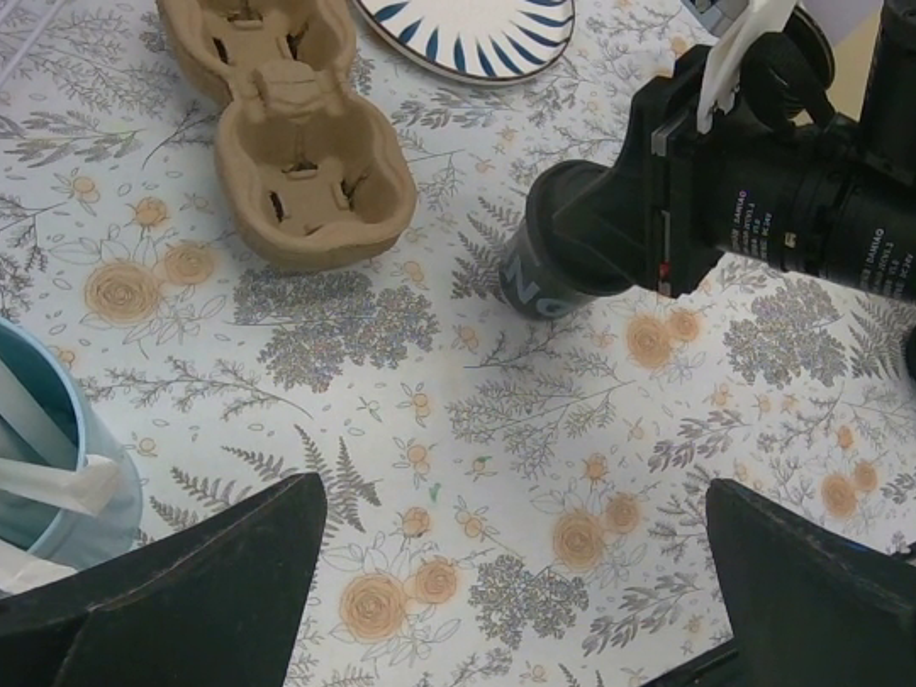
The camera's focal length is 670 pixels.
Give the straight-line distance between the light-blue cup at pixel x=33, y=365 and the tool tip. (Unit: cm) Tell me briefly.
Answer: Around 20.8 centimeters, I'd say.
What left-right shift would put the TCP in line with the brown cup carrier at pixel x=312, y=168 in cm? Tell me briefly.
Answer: Should be 13.5 centimeters left.
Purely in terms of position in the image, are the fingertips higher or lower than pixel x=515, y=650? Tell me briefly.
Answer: The fingertips are higher in the image.
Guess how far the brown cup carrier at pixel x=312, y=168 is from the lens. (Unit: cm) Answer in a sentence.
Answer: That's 43.2 centimeters.
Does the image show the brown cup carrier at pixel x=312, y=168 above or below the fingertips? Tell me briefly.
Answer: The brown cup carrier at pixel x=312, y=168 appears above the fingertips in the image.
